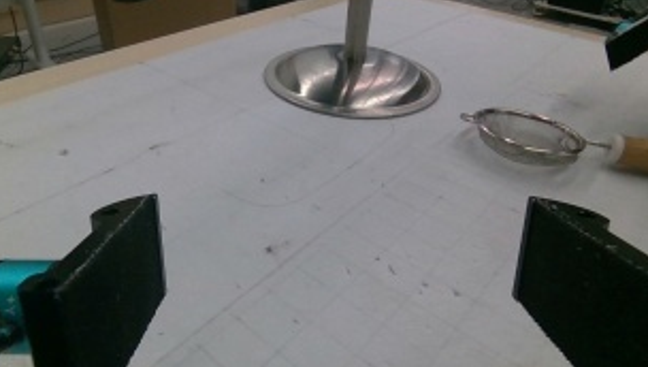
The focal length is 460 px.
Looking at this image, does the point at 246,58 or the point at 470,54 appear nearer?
the point at 246,58

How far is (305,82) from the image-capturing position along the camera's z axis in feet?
1.238

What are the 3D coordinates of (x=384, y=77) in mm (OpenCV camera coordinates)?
(50, -88, 394)

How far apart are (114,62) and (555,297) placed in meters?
0.402

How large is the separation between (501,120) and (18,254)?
32.1 cm

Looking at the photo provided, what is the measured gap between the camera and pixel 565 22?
304.8 centimetres

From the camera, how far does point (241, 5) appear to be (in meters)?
2.436

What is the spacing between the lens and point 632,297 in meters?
0.070

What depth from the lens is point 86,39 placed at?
2.140 m

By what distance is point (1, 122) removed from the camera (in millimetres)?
303

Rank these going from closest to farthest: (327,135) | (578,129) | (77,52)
(327,135), (578,129), (77,52)

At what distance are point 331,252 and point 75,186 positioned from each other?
150mm

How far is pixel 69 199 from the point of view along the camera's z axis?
0.797 ft

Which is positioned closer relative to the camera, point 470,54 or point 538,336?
point 538,336

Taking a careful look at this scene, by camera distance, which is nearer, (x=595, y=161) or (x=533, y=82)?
(x=595, y=161)

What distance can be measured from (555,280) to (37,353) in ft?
0.292

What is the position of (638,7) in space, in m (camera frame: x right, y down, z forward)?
(1.934, -1.083, 3.003)

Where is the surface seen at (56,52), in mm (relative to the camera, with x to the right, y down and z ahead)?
(-1188, -582, 1991)

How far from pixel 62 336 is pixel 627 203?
0.309 metres

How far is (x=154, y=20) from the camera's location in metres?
1.756

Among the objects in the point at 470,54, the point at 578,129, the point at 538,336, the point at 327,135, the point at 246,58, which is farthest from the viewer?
the point at 470,54

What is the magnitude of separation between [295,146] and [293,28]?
241 mm

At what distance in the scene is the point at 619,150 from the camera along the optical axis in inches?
11.98
